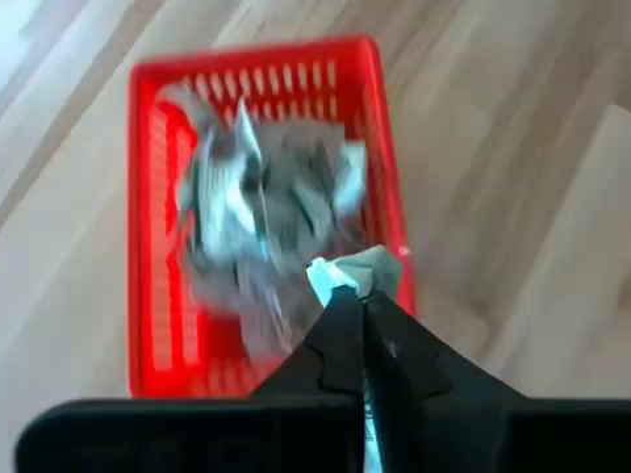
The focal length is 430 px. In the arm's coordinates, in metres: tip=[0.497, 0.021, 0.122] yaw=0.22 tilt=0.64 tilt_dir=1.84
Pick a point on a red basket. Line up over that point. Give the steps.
Red basket: at (310, 79)
Going straight down, the gripper lands at: (356, 341)
Offset right in the picture ≈ -0.020 m
Offset up in the picture ≈ 0.120 m
Picture right, in the arm's axes = (cos(yaw), sin(yaw)) = (cos(0.22), sin(0.22)) = (0.976, 0.218)
Picture up, in the arm's axes = (-sin(yaw), cos(yaw)) = (-0.218, 0.976)
Move = offset right × picture right + offset up × picture up = -0.020 × (0.976, 0.218) + 0.120 × (-0.218, 0.976) = (-0.046, 0.113) m
Target = tip + move = (0.497, 0.021) + (-0.046, 0.113) = (0.451, 0.134) m
Distance to move = √((-0.046)² + 0.113²) = 0.122 m
Lined up already (within 0.02 m)? 0.122 ≥ 0.02, so no
